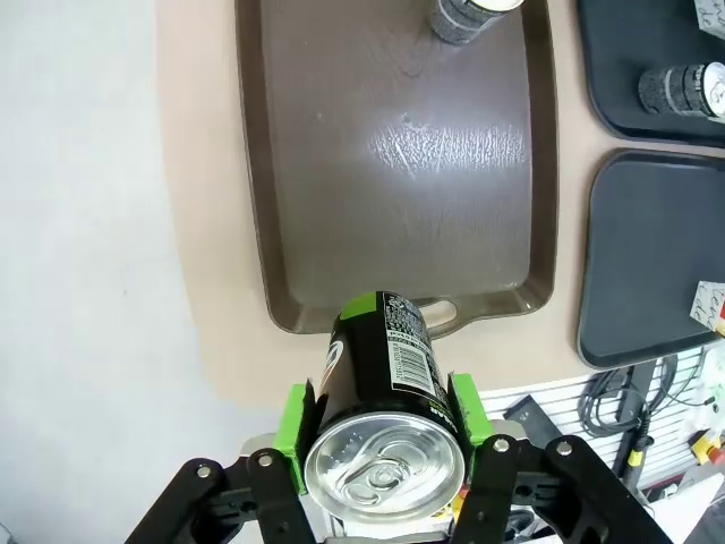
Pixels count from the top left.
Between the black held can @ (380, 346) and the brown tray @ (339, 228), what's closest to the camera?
the black held can
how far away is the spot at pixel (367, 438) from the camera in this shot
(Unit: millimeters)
around 111 millimeters
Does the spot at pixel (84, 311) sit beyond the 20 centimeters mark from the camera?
yes
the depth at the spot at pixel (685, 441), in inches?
around 29.3 inches
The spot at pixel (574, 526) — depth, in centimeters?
around 8.1 centimeters
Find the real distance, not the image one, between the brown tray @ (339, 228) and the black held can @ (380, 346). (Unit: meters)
around 0.257 meters
